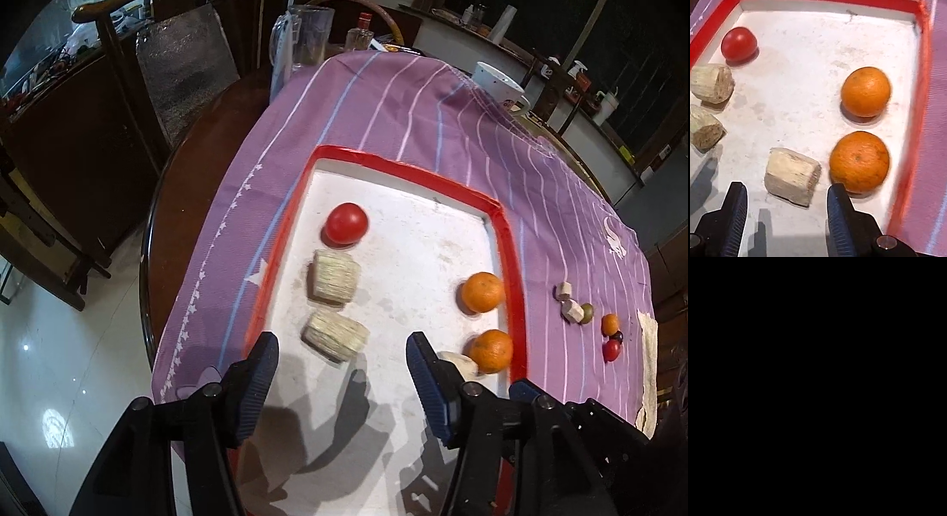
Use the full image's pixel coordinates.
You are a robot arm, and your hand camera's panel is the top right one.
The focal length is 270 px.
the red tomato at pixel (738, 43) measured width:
0.032 meters
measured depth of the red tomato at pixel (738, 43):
0.227 meters
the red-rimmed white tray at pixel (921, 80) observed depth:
0.164 meters
